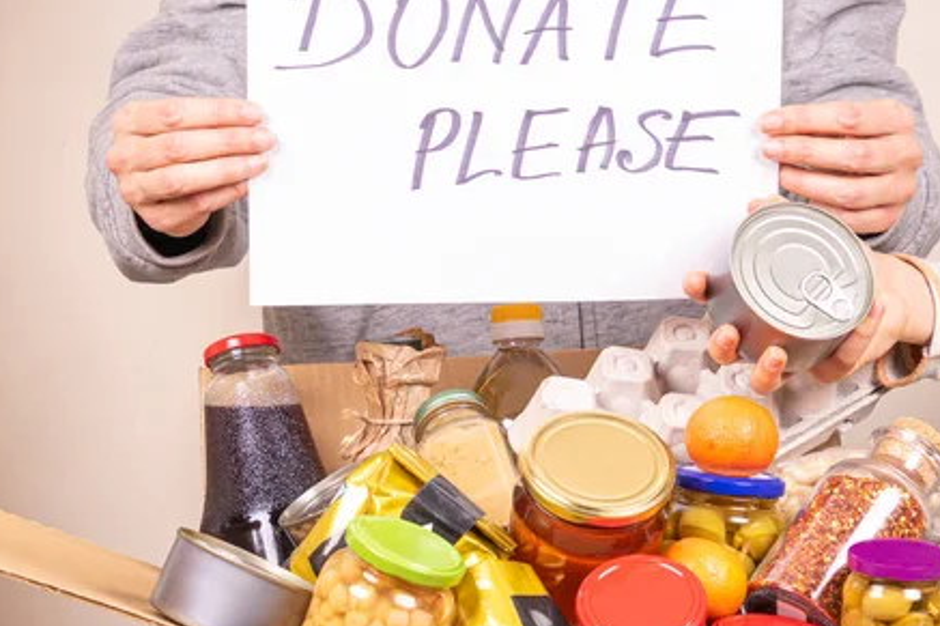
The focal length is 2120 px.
In this picture, how far from the camera is the tall glass jar at pixel <254, 446>? -> around 45 inches
In this picture, how far from the camera is the metal tin can at pixel <792, 285>? -> around 44 inches
In this picture, how far from the camera is point <259, 362>? -> around 46 inches
In this picture, how far from the camera is the plastic wrapped food item at pixel <399, 500>? -> around 42 inches
In this picture, how far from the camera is the egg carton? -> around 48 inches
